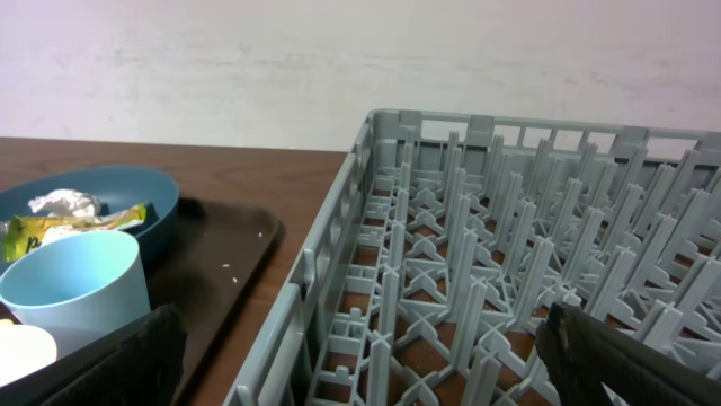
0.51 metres forward along the gripper axis — would that still leave it short of the white tissue at <69, 203>?
nope
On which side, left or right, of the fingers is the white tissue at <69, 203>?
left
